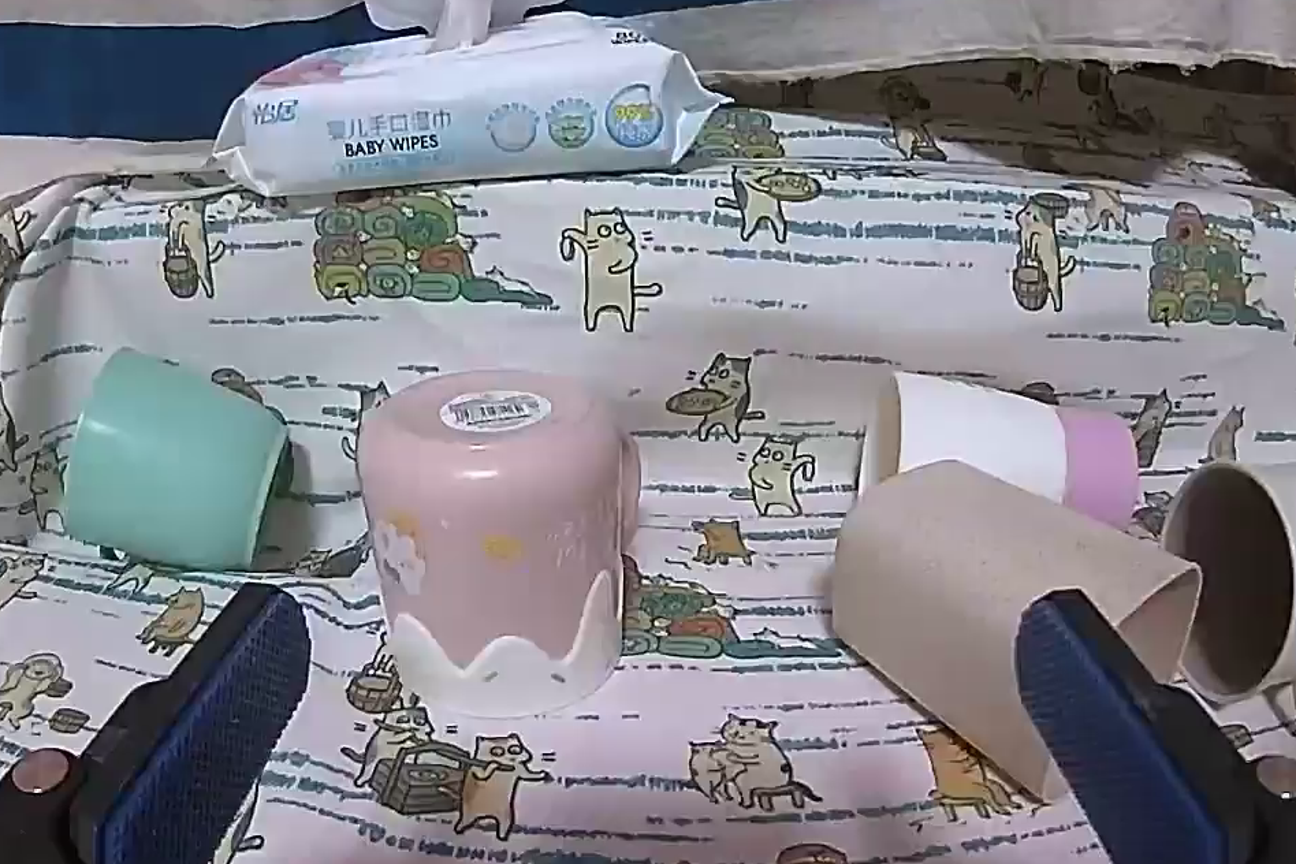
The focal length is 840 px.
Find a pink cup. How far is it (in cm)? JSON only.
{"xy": [496, 481], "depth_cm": 22.7}
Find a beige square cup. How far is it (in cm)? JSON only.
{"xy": [945, 555], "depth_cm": 22.9}
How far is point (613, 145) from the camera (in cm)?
34.0
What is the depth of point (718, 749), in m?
0.233
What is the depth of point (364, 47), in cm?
37.8
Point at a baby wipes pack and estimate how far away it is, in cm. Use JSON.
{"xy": [565, 92], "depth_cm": 32.9}
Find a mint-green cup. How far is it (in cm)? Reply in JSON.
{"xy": [170, 462], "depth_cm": 30.5}
